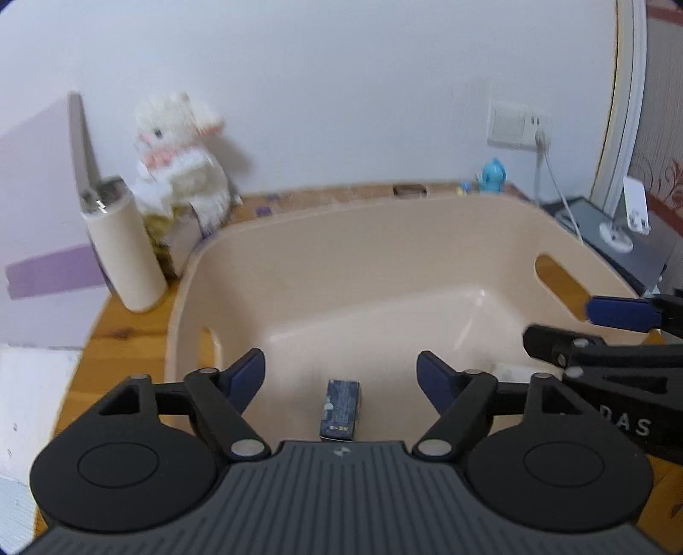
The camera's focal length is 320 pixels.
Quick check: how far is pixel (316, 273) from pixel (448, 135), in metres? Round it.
0.44 m

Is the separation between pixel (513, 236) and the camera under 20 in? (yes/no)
yes

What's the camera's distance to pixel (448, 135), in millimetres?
546 mm

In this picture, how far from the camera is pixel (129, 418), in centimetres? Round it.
6 cm

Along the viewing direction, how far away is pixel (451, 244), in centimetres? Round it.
30 cm

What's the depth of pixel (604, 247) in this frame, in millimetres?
482 mm

